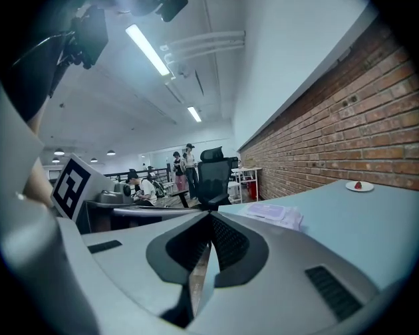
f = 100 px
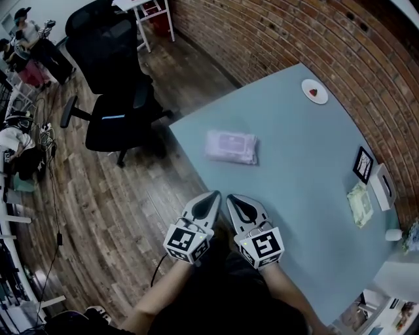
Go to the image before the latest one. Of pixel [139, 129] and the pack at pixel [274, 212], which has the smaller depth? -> the pack at pixel [274, 212]
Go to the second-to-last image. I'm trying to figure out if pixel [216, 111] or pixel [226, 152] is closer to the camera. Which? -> pixel [216, 111]
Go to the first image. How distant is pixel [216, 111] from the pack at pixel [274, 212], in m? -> 4.64 meters
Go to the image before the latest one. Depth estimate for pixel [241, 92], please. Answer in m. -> 1.91 meters
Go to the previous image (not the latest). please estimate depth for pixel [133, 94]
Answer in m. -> 2.27 meters
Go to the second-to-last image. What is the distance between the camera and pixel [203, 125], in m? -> 4.85 meters
